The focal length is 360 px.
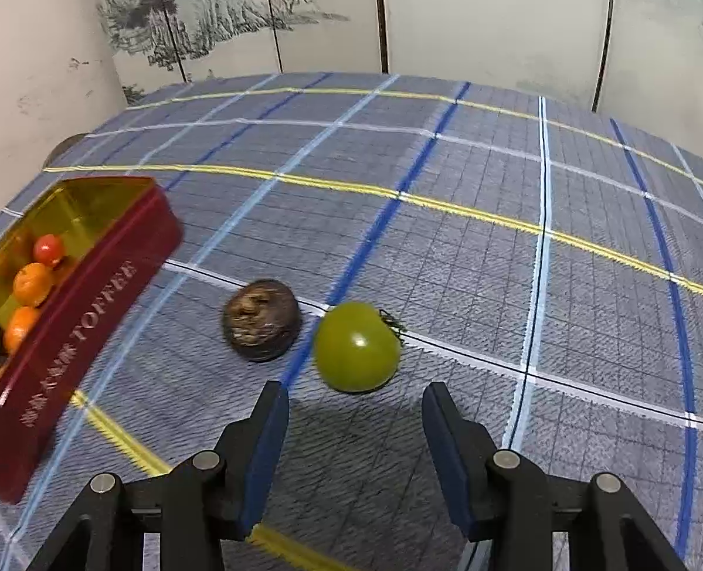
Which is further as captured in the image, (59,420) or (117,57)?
(117,57)

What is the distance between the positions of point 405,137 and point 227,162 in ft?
0.547

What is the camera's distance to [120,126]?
0.493 m

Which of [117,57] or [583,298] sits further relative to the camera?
[117,57]

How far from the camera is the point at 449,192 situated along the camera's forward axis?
9.67 inches

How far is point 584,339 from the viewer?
15.7cm

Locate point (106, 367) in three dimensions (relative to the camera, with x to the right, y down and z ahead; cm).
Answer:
(-14.3, 4.7, 17.1)

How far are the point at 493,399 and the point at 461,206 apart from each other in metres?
0.138

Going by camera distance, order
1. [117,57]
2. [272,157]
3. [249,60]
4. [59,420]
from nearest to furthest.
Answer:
[59,420]
[272,157]
[249,60]
[117,57]

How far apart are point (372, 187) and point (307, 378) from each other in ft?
0.501

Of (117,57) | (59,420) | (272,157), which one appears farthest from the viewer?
(117,57)

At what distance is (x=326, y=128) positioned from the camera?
0.339 metres

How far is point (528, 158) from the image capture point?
0.277 metres

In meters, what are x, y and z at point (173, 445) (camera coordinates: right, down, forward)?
(-0.083, 0.073, 0.140)

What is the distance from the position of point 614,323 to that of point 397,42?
785 mm

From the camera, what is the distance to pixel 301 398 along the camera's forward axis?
6.02 inches

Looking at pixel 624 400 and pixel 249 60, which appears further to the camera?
pixel 249 60

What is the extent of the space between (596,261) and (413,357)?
5.52 inches

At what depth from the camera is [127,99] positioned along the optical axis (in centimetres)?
141.5

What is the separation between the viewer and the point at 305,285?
197 millimetres

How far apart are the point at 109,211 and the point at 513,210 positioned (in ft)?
1.084

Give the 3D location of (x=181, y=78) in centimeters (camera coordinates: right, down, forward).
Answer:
(-71.2, -87.8, 121.0)

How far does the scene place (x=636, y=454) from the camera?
0.112m
